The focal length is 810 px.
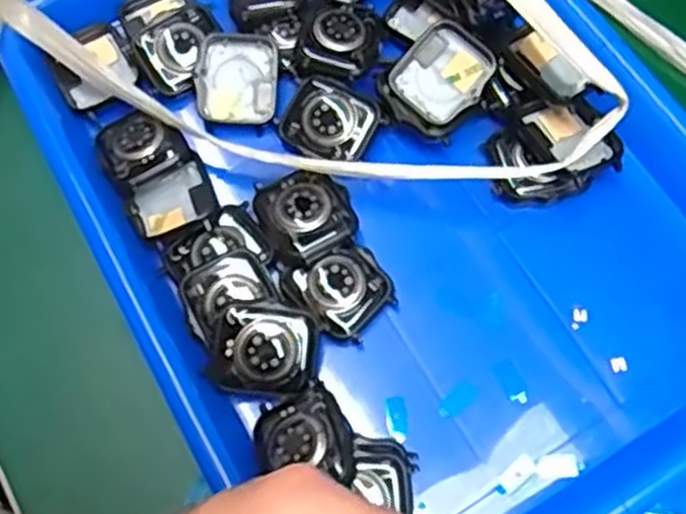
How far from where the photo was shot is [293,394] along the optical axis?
33.2 cm

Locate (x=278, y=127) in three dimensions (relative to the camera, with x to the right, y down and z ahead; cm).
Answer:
(-3.0, -6.0, 37.3)

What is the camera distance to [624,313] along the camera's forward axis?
0.350m

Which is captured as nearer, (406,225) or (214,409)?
(214,409)

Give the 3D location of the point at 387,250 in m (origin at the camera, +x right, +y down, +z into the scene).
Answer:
(0.020, -0.003, 0.361)

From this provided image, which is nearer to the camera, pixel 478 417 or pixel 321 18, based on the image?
pixel 478 417

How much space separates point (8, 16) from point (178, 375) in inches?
7.63

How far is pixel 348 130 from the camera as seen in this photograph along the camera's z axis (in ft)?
1.197

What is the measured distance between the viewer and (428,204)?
372 millimetres

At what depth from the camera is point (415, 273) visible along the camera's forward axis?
1.184ft

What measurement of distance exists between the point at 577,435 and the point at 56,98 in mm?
277

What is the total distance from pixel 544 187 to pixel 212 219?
5.85 inches

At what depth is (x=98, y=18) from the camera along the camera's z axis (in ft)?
1.290

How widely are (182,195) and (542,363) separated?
174mm

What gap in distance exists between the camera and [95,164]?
1.199 feet

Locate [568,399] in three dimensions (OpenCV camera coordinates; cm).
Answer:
(9.3, 5.8, 33.9)

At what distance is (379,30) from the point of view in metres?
0.381

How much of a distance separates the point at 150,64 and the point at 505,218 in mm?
181

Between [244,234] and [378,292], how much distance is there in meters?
0.064

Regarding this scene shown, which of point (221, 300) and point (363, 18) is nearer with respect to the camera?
point (221, 300)

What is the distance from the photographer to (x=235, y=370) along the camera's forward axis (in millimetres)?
331
